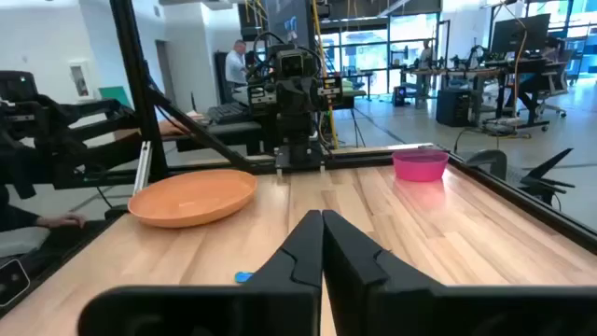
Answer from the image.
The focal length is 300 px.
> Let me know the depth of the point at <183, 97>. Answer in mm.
5686
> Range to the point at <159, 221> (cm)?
50
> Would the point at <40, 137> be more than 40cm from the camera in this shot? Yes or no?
Yes
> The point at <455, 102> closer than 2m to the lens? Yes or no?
No
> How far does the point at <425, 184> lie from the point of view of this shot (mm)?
625
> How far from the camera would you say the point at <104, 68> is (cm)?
468
